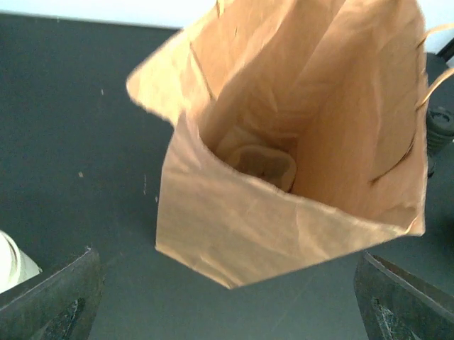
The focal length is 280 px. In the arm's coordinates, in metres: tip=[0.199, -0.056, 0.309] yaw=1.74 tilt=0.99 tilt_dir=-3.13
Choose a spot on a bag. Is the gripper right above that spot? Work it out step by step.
Bag: pixel (319, 81)
Spot straight below the gripper: (174, 314)
Offset right in the image ≈ 0.144 m
Offset up in the image ≈ 0.261 m
Image right, in the arm's axes = (cos(yaw), sin(yaw)) = (cos(1.74), sin(1.74)) = (-0.168, 0.986)
Image up, in the arm's axes = (-sin(yaw), cos(yaw)) = (-0.986, -0.168)
Move = offset right * image right + offset up * image up = 0.144 * (-0.168, 0.986) + 0.261 * (-0.986, -0.168) = (-0.282, 0.098) m
New position = tip + move = (0.199, -0.056) + (-0.282, 0.098) = (-0.083, 0.042) m
Distance to move = sqrt((-0.282)^2 + 0.098^2) = 0.299 m
Lined up (within 0.02 m)? 0.299 >= 0.02, so no
